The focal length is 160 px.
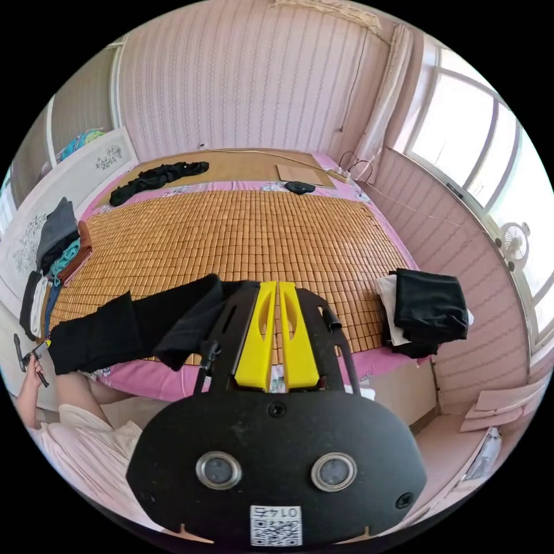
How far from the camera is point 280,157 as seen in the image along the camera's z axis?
1068 millimetres

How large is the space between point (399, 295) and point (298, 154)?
1.45 m

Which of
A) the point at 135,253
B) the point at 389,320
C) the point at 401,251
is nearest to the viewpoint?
the point at 389,320

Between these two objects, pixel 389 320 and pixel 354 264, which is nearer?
pixel 389 320

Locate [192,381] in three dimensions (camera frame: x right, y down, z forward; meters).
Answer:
(-0.195, 0.222, 0.298)

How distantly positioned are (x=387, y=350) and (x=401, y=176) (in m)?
1.44

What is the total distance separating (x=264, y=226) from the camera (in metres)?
0.58

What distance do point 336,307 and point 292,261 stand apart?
0.635 ft

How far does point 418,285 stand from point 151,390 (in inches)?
30.23

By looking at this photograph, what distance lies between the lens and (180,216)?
0.58m

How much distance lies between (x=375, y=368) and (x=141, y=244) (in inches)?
35.17

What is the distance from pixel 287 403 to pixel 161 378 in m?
0.41

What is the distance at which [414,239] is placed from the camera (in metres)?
0.97

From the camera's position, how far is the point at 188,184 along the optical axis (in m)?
0.73

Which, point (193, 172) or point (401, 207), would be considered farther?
point (401, 207)

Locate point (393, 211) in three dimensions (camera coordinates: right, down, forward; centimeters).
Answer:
(101.8, -63.5, 113.3)

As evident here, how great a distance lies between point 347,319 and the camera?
418 millimetres

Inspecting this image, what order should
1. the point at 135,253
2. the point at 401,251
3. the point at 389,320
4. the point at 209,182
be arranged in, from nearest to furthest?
the point at 389,320, the point at 135,253, the point at 401,251, the point at 209,182

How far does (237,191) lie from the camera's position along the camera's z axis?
2.328ft

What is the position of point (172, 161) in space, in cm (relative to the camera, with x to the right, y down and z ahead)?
(-88.9, -102.8, 95.5)

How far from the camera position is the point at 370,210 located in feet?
2.54

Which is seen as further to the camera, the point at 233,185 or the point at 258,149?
the point at 258,149

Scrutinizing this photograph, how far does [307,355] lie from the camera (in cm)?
6.8
